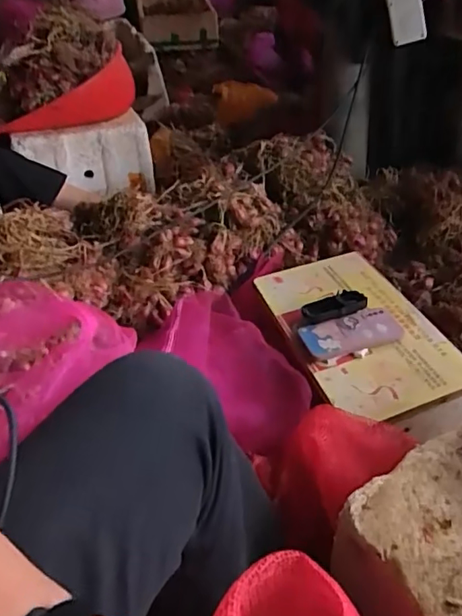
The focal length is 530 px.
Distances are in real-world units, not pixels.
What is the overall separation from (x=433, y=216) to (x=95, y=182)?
1.021 m

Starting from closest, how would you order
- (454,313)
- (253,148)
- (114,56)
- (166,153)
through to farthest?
1. (454,313)
2. (253,148)
3. (114,56)
4. (166,153)

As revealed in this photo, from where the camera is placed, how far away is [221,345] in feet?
3.091

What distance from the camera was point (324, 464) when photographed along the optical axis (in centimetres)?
62.2

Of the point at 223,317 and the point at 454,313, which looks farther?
the point at 454,313

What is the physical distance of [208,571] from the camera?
1.581 feet

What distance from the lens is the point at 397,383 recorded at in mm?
822

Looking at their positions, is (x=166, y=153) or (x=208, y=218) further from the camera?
(x=166, y=153)

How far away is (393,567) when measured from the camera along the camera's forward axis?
1.620 feet

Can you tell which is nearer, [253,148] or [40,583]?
[40,583]

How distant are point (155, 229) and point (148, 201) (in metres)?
0.066

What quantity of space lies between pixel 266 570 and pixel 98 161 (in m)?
1.447

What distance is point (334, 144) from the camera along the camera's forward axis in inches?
57.39

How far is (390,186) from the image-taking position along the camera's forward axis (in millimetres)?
1425

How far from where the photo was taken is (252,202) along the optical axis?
116.5 centimetres

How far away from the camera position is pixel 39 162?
1.567 metres

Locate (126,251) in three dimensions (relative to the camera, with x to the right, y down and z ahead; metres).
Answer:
(-0.218, -0.121, 1.134)

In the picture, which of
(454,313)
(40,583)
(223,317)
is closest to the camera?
(40,583)

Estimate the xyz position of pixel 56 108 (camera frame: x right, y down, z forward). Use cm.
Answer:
(-49.0, -56.4, 150.5)

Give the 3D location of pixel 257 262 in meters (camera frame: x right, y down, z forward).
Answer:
(0.059, -0.100, 1.167)

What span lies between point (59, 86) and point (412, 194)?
1.015 metres

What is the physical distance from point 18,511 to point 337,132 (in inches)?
51.21

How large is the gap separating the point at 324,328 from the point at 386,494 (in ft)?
1.258
